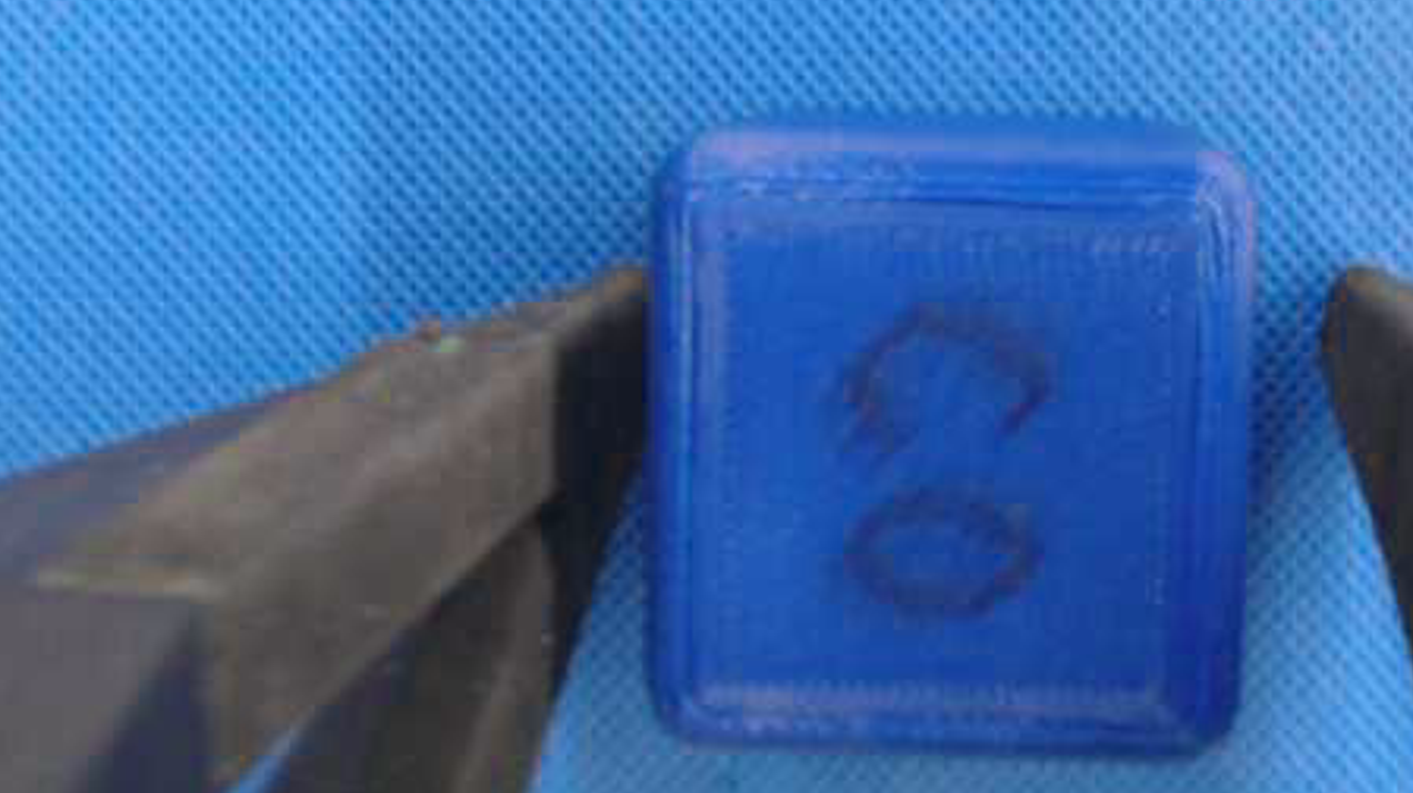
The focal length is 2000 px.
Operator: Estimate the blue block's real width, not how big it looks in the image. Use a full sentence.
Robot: From the image, the width of the blue block is estimated at 4.0 centimetres.
